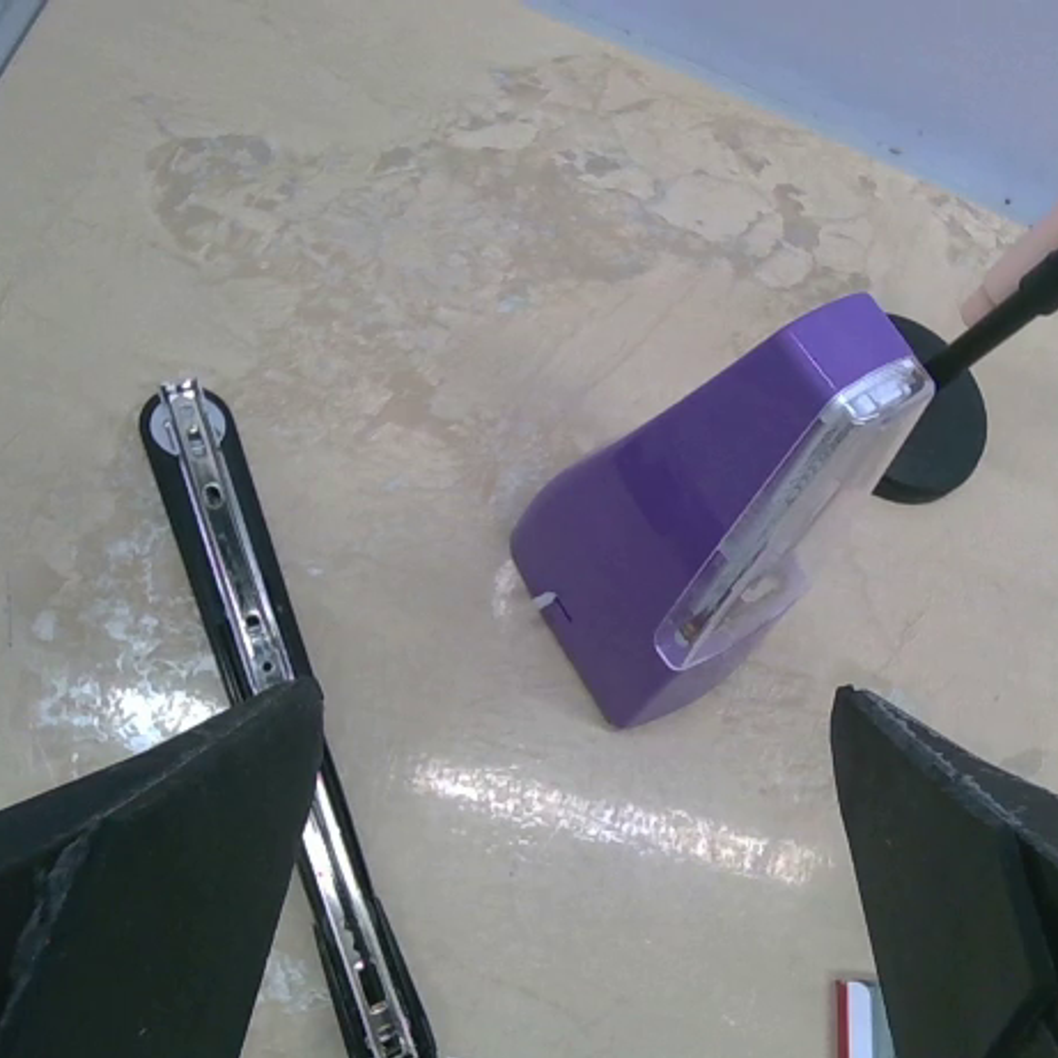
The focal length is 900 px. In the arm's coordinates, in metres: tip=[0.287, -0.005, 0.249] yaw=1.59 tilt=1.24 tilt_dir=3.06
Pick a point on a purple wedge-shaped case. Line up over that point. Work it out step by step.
Purple wedge-shaped case: pixel (652, 551)
Spot straight below the gripper: (418, 830)
Offset right in the picture: about 0.063 m
Offset up in the picture: about 0.087 m
Picture right, in the arm's axes = (cos(yaw), sin(yaw)) = (cos(1.59), sin(1.59)) = (-0.019, 1.000)
Picture up, in the arm's axes = (-sin(yaw), cos(yaw)) = (-1.000, -0.019)
Move = offset right * picture right + offset up * picture up = 0.063 * (-0.019, 1.000) + 0.087 * (-1.000, -0.019) = (-0.088, 0.061) m
Goal = tip + move = (0.287, -0.005) + (-0.088, 0.061) = (0.199, 0.056) m
Distance to move = sqrt((-0.088)^2 + 0.061^2) = 0.107 m
Lined up to begin with (within 0.02 m)? 0.107 >= 0.02, so no
